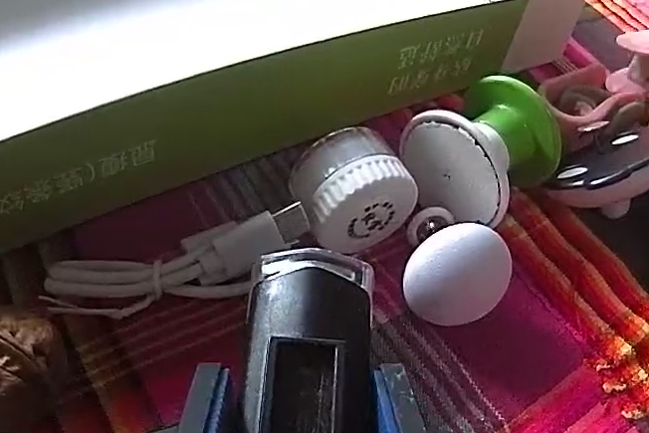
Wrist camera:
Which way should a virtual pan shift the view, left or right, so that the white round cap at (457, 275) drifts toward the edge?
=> Left
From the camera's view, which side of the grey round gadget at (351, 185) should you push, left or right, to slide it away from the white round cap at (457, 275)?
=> Right
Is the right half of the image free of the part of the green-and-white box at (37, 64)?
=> Yes
